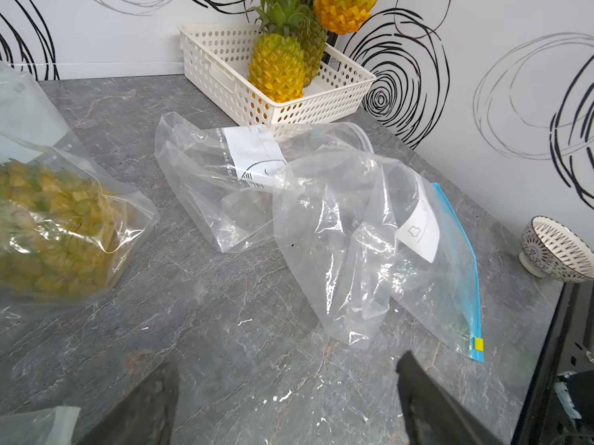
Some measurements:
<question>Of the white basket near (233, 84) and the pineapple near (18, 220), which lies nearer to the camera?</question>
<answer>the pineapple</answer>
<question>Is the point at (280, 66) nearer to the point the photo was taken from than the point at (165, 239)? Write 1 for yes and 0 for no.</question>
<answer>0</answer>
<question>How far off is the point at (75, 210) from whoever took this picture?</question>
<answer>182 mm</answer>
